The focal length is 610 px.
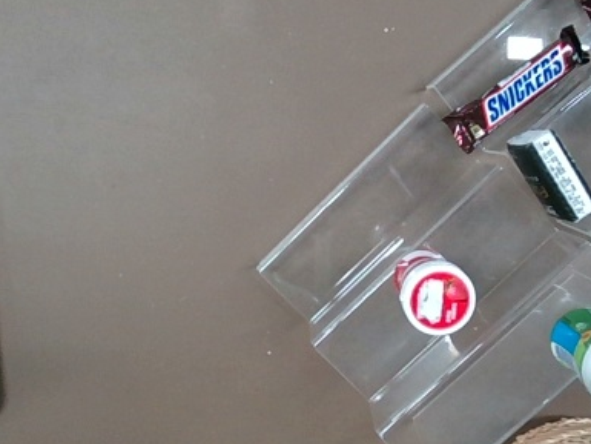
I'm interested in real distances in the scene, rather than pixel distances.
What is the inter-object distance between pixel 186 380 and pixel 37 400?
0.15 m

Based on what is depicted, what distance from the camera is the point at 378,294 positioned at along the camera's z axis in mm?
575

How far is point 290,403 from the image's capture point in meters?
0.62

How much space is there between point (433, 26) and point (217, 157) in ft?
0.78

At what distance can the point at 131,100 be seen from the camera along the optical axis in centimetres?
59.3

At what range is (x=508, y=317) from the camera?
1.618 ft

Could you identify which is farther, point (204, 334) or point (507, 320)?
point (204, 334)

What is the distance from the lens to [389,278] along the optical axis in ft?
1.77

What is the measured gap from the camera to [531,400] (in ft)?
1.68

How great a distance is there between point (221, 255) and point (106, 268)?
4.54 inches

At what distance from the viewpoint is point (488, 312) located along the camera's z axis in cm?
58.4

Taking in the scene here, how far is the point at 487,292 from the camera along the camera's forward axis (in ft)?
1.94

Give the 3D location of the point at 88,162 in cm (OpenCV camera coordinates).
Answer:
(-19.9, -5.7, 60.2)

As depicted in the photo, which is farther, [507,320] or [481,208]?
[481,208]

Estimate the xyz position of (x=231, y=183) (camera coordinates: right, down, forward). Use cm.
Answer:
(-6.2, -3.7, 59.6)

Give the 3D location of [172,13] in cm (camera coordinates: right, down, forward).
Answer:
(-11.3, -19.2, 58.3)

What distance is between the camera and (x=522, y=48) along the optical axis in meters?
0.57

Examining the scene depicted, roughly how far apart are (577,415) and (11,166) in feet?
2.01

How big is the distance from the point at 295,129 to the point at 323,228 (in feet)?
0.32

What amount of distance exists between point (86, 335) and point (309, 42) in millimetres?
362
